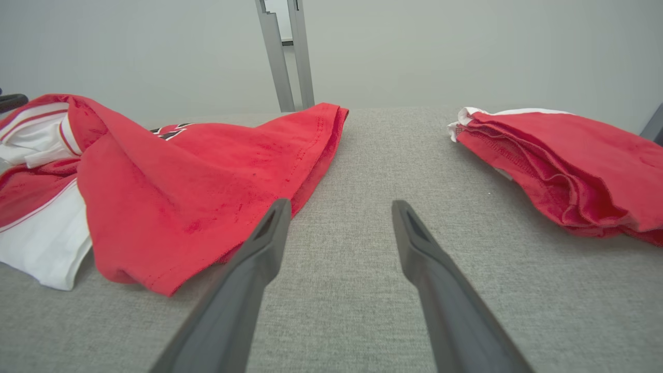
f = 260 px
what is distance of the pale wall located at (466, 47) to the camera 0.563 meters
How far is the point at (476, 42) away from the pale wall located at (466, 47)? 0.022 meters
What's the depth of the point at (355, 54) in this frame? 0.585 meters
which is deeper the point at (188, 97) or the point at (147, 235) the point at (188, 97)
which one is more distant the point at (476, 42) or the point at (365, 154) the point at (476, 42)
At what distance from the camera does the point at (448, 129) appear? 0.266 meters
